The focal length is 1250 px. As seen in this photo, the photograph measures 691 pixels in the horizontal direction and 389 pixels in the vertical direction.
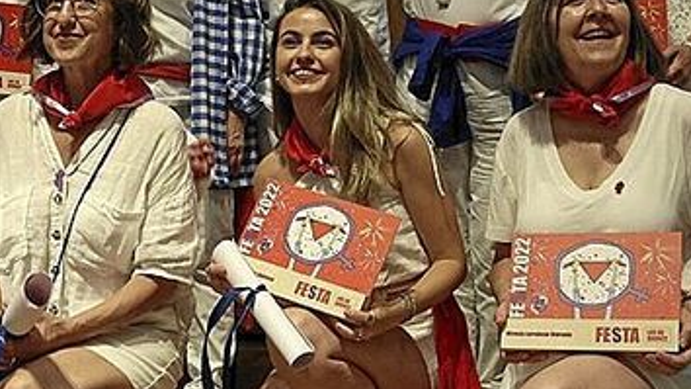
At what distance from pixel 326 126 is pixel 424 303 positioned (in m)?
0.42

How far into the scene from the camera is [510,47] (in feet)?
9.72

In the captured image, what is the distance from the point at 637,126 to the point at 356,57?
1.91 ft

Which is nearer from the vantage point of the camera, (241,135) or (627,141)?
(627,141)

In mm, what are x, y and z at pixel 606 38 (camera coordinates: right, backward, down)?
(487, -2303, -292)

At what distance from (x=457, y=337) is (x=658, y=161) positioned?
0.55 m

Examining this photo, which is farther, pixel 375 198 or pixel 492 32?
pixel 492 32

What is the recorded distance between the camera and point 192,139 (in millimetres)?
2772

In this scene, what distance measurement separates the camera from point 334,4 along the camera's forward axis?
2532mm

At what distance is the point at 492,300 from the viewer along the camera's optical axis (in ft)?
9.57

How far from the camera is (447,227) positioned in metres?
2.50

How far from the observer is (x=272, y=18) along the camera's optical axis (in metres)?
3.08

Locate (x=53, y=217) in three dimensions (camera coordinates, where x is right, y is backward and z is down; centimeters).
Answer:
(-56, -241, 4)

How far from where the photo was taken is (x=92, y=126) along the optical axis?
2.48m

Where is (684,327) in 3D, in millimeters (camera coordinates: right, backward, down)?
(579, -2127, 226)

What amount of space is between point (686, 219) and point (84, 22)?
1.21 metres

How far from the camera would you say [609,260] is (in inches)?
84.0

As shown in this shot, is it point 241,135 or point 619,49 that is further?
point 241,135

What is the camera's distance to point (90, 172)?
96.2 inches

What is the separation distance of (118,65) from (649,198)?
1.07 m

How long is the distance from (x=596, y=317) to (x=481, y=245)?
0.86 m
